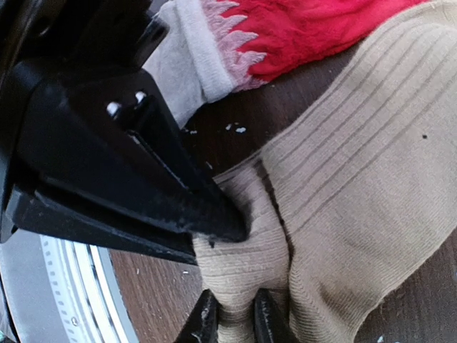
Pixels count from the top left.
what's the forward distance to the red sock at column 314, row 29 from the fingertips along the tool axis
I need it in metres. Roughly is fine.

0.05

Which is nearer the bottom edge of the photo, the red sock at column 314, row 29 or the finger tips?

the finger tips

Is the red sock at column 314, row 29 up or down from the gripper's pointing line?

up

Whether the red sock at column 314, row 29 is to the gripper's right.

yes

